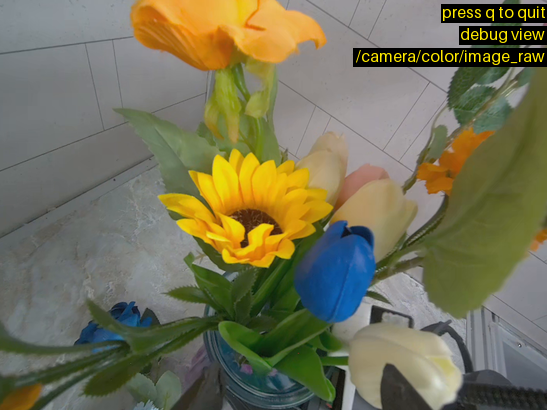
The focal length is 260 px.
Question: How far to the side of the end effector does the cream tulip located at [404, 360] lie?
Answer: Best guess: 4 cm right.

